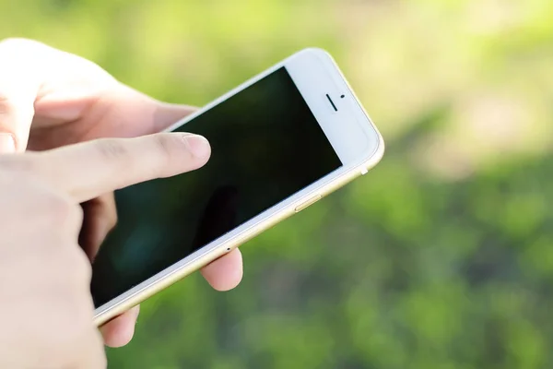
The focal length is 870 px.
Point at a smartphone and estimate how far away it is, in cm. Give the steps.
Position in the image: (238, 179)
Edges: (94, 292), (348, 88)
Size in pixels = √((348 − 94)² + (292 − 88)²) = 326 px
Real size ≈ 11.6 cm
Distance = focal length × real size / size in pixels = 870 × 11.6 / 326 = 31.0 cm
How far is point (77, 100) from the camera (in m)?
0.33
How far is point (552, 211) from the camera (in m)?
0.39
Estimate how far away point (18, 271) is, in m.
0.23
